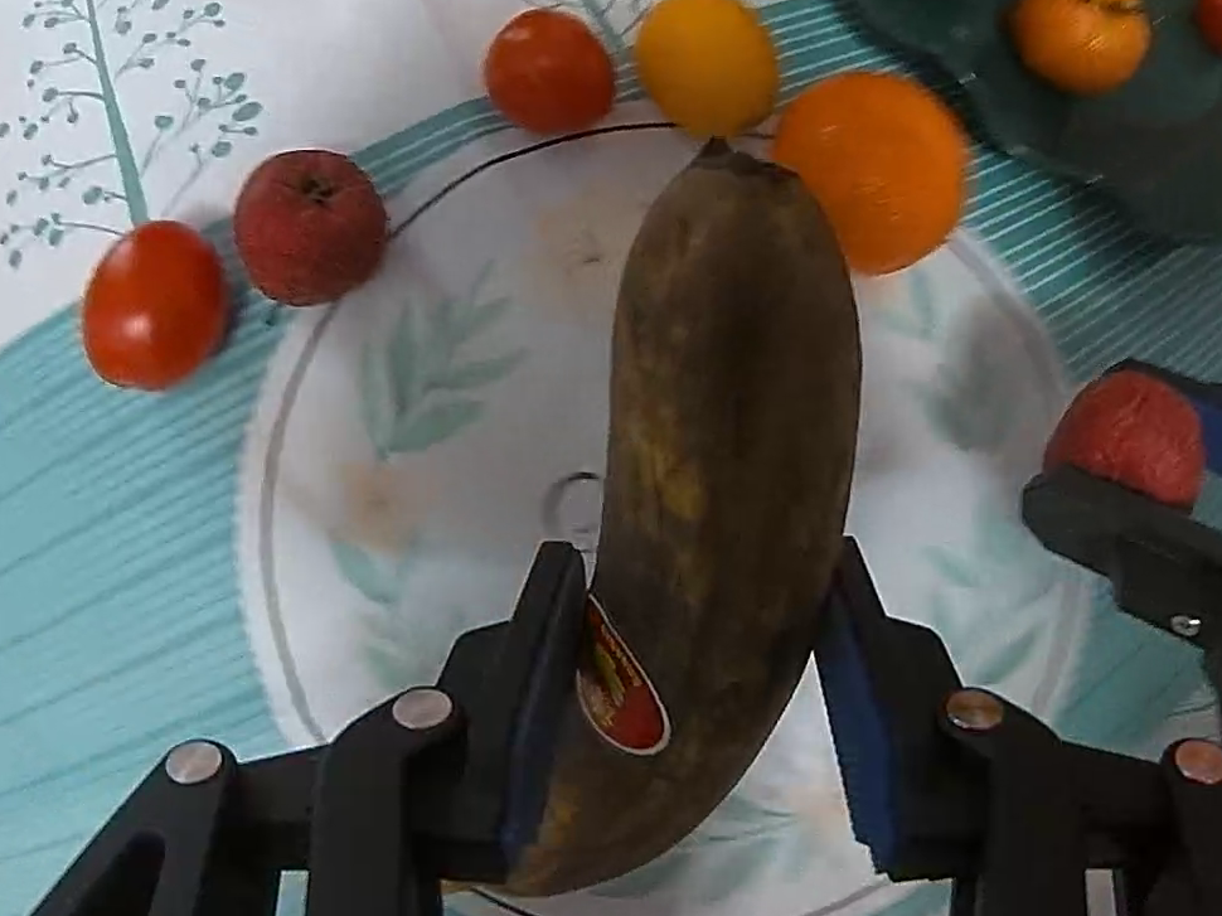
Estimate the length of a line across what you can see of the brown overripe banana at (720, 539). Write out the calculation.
Real size ≈ 3.2 cm
Opposite edges: (603, 516), (836, 563)
Size in pixels = √((836 - 603)² + (563 - 516)²) = 238 px
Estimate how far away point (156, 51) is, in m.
0.161
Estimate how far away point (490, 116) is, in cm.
17.3
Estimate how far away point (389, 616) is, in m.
0.148
